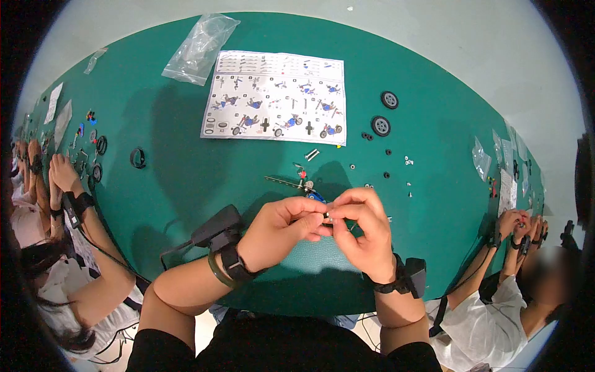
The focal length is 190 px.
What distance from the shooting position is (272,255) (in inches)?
7.98

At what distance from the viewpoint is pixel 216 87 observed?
27.2 centimetres

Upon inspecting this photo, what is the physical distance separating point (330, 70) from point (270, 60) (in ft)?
0.357

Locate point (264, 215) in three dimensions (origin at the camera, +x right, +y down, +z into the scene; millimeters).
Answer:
(-40, 38, 213)

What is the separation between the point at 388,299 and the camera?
9.20 inches

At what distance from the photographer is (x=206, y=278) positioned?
20.7 centimetres

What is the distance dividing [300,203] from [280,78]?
8.44 inches

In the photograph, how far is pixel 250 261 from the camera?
0.198 m

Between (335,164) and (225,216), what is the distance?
17.8 centimetres

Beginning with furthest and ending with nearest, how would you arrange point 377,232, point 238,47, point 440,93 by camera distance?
1. point 440,93
2. point 238,47
3. point 377,232

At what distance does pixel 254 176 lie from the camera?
0.276 metres

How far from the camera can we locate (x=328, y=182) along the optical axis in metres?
0.292

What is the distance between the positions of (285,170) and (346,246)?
0.139 meters

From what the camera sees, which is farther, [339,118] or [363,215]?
[339,118]

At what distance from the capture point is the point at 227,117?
0.271 metres

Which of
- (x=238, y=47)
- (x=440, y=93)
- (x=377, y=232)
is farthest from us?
(x=440, y=93)

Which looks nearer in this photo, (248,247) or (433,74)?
(248,247)

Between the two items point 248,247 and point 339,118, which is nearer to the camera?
point 248,247

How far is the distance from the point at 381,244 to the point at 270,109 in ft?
0.822

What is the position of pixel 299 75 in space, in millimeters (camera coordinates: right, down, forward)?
(1, -185, 295)

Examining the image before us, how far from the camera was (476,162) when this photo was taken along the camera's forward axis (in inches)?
12.99

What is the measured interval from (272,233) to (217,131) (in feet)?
0.579

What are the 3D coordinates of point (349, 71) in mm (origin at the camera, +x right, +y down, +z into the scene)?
(94, -206, 307)
